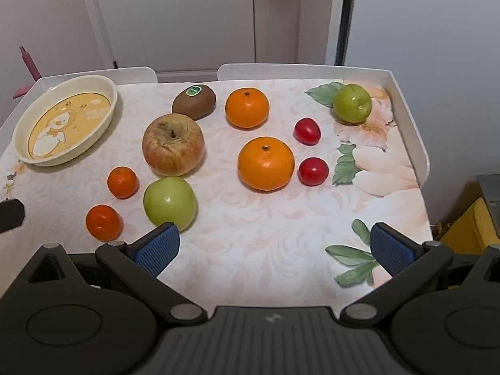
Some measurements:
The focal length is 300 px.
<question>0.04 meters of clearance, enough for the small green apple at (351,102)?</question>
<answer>No</answer>
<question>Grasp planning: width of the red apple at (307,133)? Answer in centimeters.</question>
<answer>3.4</answer>
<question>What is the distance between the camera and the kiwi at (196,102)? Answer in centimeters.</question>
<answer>38.5</answer>
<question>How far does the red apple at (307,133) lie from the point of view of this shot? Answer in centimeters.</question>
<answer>36.4</answer>
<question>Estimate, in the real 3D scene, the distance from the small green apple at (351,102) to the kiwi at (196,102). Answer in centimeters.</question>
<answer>20.5</answer>
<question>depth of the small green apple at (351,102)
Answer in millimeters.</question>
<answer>374</answer>
